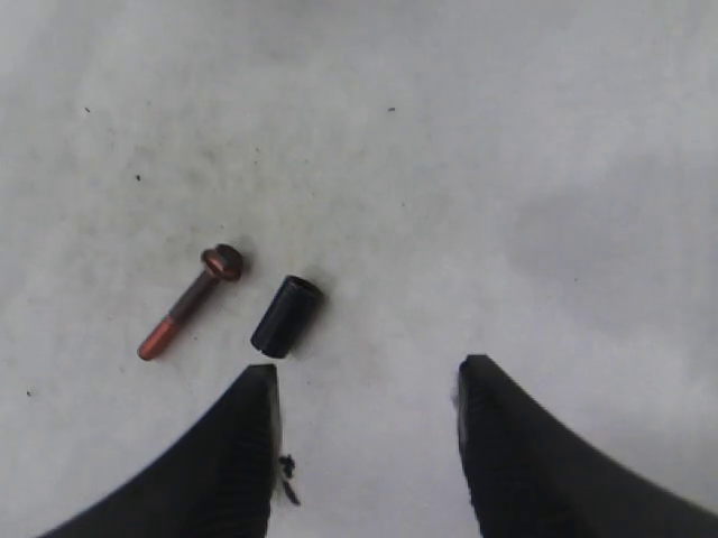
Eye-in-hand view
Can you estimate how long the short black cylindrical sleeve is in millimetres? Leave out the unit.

34

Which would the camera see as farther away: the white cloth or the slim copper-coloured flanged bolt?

slim copper-coloured flanged bolt

